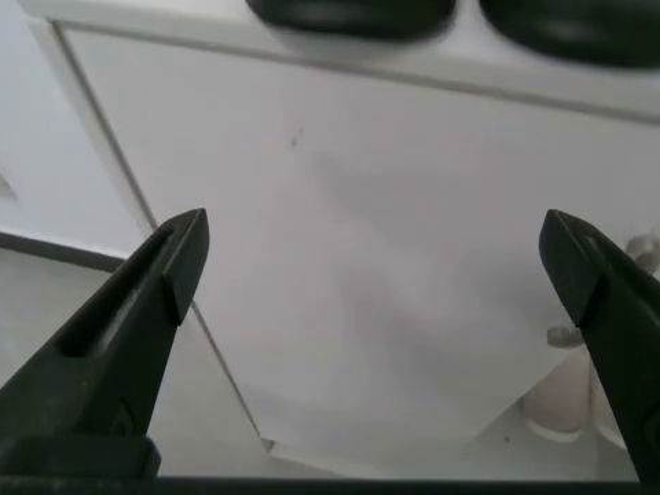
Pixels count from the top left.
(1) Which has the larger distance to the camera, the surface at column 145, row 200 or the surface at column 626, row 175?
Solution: It's the surface at column 145, row 200.
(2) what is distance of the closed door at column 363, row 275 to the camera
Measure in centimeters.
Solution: 27.8 cm, roughly.
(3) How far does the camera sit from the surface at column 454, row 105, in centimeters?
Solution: Close to 17.0 cm.
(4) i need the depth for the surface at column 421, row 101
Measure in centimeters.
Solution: Its depth is about 17.2 cm.
